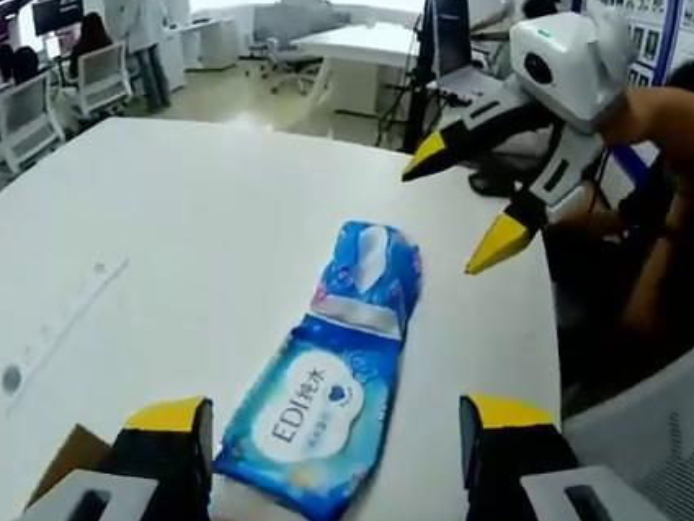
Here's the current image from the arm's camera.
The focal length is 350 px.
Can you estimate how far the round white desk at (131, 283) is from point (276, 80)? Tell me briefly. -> 12.9 ft or so.
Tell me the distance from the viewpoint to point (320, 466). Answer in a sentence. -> It's roughly 0.8 ft from the lens.
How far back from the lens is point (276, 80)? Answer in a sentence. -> I'd estimate 11.9 ft.
